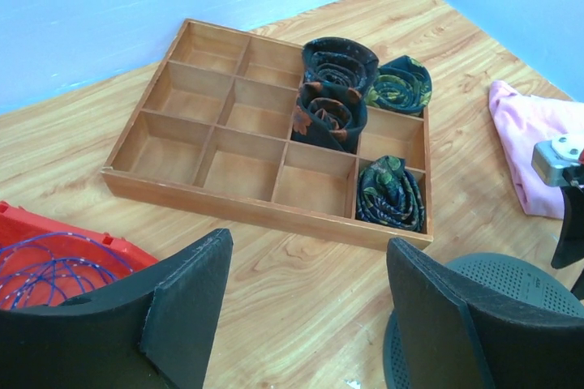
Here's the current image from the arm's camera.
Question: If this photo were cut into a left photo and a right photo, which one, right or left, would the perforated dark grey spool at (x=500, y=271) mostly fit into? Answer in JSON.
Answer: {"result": "right"}

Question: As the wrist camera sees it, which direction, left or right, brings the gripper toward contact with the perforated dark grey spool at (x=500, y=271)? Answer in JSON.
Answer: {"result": "right"}

